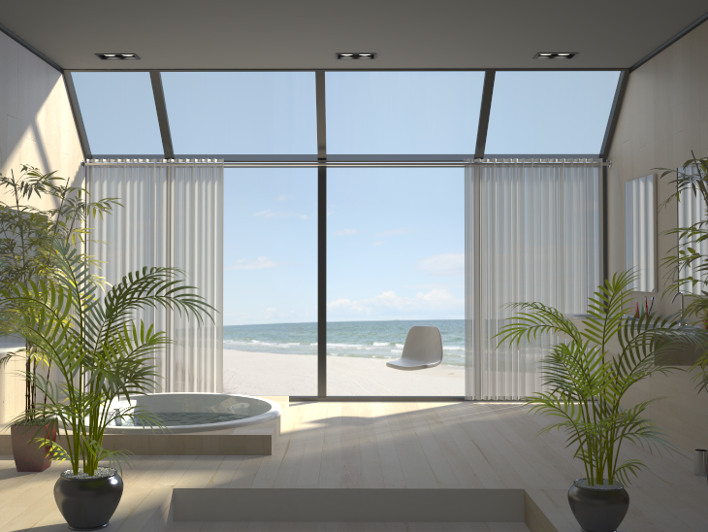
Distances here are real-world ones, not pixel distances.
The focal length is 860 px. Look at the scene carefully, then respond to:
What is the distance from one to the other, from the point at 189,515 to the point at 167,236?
3407 millimetres

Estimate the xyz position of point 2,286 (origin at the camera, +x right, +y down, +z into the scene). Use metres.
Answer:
(-2.06, 0.12, 4.99)

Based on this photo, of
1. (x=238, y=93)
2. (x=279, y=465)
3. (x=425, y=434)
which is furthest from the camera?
(x=238, y=93)

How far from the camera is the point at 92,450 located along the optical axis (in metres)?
3.72

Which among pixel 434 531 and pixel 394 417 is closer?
pixel 434 531

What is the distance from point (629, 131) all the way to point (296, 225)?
1133 centimetres

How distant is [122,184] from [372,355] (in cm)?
1096

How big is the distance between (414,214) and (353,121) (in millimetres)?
2302

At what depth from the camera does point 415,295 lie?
58.2 feet

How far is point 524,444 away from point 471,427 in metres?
0.64

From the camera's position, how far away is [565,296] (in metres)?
7.44

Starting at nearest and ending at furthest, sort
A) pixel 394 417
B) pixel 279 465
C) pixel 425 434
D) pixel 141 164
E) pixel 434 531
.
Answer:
pixel 434 531
pixel 279 465
pixel 425 434
pixel 394 417
pixel 141 164

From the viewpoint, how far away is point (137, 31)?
5756mm

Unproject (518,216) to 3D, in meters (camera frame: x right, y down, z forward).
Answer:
(1.42, -0.42, 7.45)

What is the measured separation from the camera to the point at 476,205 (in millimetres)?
7427

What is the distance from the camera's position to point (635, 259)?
265 inches

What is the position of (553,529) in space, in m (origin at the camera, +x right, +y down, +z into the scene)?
(0.89, 1.18, 3.89)

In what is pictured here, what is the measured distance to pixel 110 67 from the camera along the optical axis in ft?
22.2

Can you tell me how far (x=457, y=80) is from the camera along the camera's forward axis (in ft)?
58.0

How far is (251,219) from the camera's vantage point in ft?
57.6

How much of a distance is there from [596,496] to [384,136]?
14.6 metres

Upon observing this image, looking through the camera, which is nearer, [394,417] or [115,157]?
[394,417]

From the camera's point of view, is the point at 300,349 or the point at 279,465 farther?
the point at 300,349
